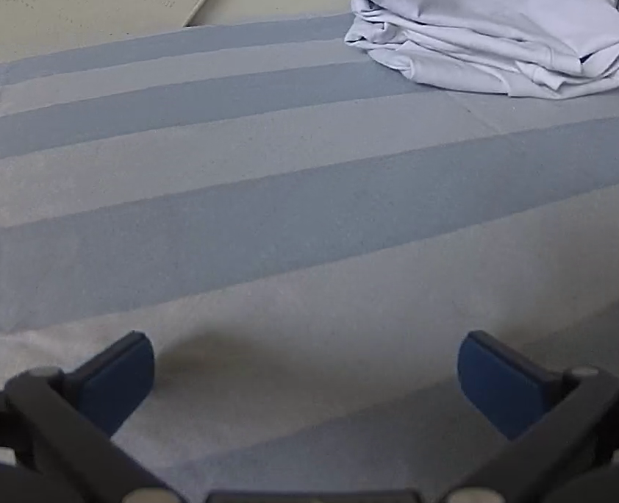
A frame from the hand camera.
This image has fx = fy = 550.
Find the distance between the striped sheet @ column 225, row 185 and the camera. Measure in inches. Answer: 9.3 inches
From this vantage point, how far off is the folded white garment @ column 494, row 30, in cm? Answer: 33.7 centimetres
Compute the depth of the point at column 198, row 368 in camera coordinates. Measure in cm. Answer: 16.4 centimetres
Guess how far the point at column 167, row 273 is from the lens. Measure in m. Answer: 0.193 metres
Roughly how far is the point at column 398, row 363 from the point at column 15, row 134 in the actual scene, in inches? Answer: 9.1 inches
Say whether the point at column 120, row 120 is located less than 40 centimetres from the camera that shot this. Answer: yes
